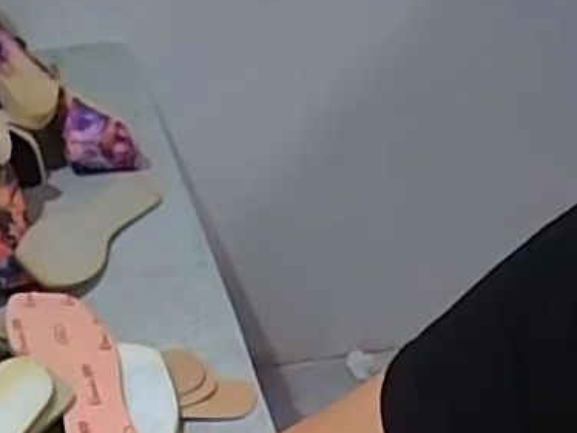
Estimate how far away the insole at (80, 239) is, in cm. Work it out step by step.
Edge pixels: (31, 277), (150, 178)
Physical size ~ 17.0 cm
Size in the image = sqrt((150 - 31)**2 + (277 - 178)**2) = 155 px
Focal length ~ 890 px
Depth = focal length * physical size / size in the image = 890 * 17.0 / 155 = 97.6 cm
